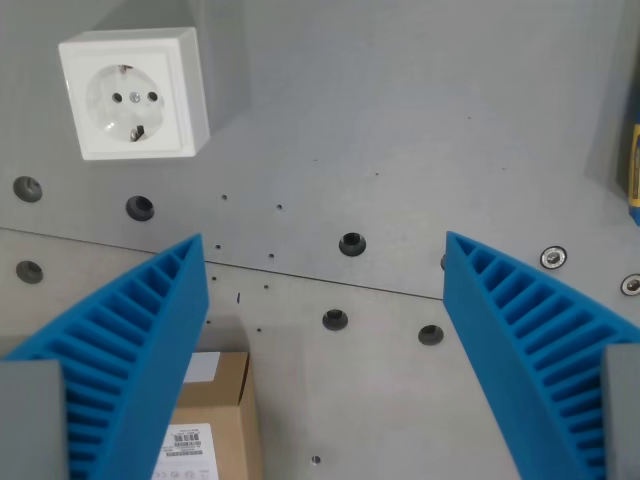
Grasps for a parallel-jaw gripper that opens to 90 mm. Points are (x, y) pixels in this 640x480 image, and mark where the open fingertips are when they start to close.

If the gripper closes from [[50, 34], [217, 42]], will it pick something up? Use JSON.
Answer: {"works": true}

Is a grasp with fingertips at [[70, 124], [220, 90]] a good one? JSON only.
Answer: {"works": true}

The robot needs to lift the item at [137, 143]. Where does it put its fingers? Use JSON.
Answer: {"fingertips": [[110, 16], [142, 161]]}

